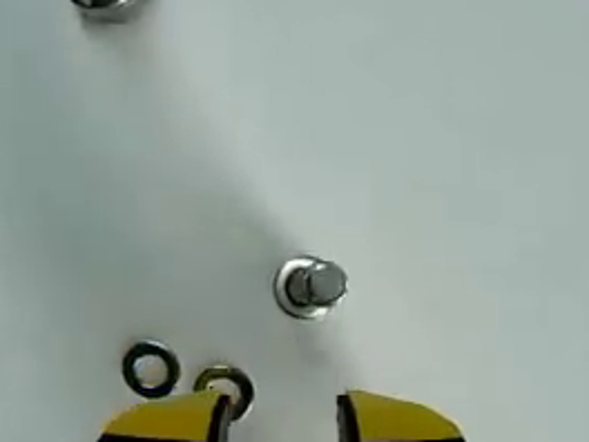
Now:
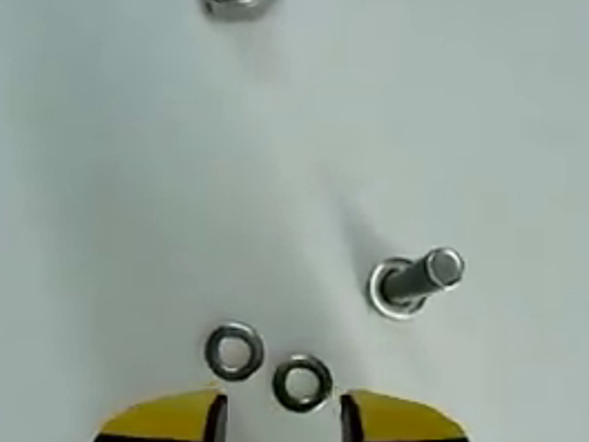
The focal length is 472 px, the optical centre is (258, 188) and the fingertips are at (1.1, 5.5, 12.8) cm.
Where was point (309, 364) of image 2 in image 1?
[227, 373]
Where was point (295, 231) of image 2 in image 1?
[195, 236]
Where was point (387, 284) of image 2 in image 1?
[293, 284]
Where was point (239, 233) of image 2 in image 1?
[139, 245]
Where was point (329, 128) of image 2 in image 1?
[219, 125]
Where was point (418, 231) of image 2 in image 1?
[324, 221]
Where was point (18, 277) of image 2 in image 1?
out of view
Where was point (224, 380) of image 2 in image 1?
[145, 397]
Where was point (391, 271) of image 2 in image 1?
[297, 269]
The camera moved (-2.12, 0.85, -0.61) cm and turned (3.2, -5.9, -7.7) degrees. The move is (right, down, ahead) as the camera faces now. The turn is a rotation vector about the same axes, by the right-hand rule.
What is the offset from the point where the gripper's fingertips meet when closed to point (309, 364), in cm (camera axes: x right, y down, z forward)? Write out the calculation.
Same point in image 1: (227, 373)
Lens distortion: too large to triangulate
Depth by eye ≈ 15.1 cm
Right of the camera ≈ 1.7 cm
Down from the camera ≈ 5.9 cm
From the fingertips = (right, down, depth) - fingertips = (1.7, 5.9, 15.1) - (1.1, 5.5, 12.8) = (0.6, 0.4, 2.3) cm
Between the fingers? no
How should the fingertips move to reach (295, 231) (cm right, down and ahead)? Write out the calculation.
Same point in image 1: (195, 236)
Lens distortion: small
With the camera's turn undone = (195, 236) rotated by (-3.2, 5.9, 7.7) degrees = (236, 257)
Parallax in x = 236 - 295 = -59 px
Pixels from centre = 236 - 258 = -22 px
Depth = (focal length * move right - pixels from centre * move ahead) / parallax = (472 * (-2.12) - (-22) * (-0.61)) / (-59) = (-1000.64 - 13.42) / (-59) = -1014.06 / (-59) = 17.2 cm
Right of the camera = (x - centre x) * depth / focal length = (295 - 258) * 17.2 / 472 = 1.3 cm
Down from the camera = (y - centre y) * depth / focal length = (231 - 188) * 17.2 / 472 = 1.6 cm
From the fingertips = (right, down, depth) - fingertips = (1.3, 1.6, 17.2) - (1.1, 5.5, 12.8) = (0.2, -3.9, 4.4) cm
Between the fingers? no
